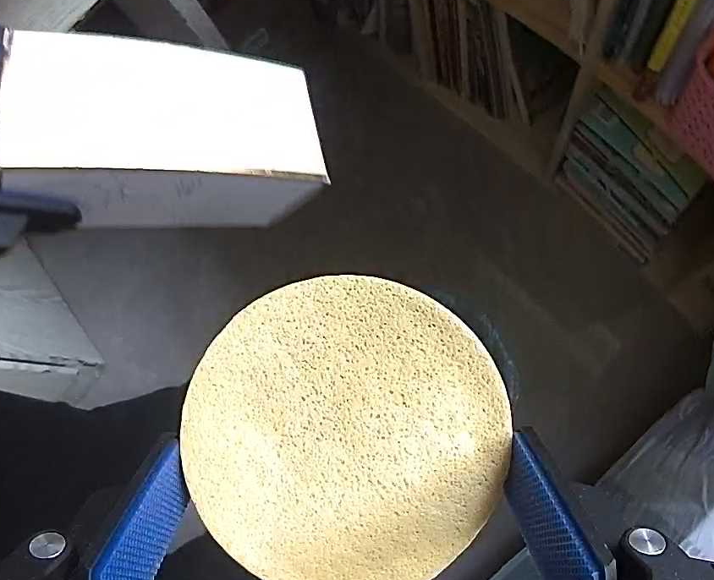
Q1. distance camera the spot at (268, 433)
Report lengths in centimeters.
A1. roughly 10.3 cm

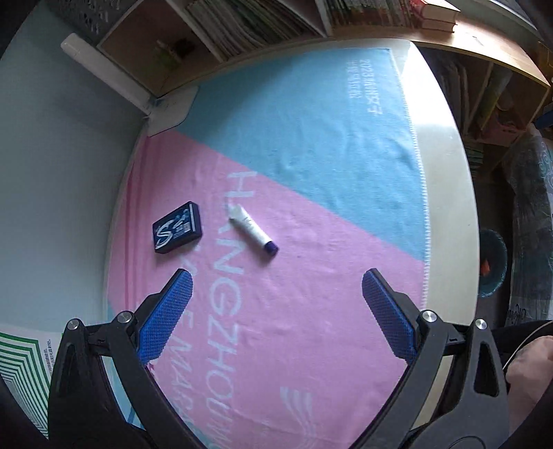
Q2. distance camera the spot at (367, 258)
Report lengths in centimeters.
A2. roughly 19.2 cm

